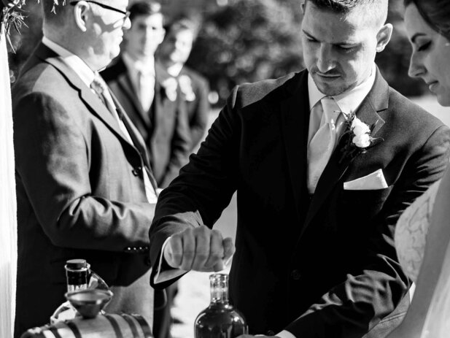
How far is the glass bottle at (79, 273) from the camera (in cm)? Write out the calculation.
Edges: (77, 258), (77, 291)
Actual size ≈ 8.5 cm
Size in the image = 291 - 258 = 33 px
Focal length ≈ 870 px
Depth = focal length × actual size / size in the image = 870 × 8.5 / 33 = 224.1 cm
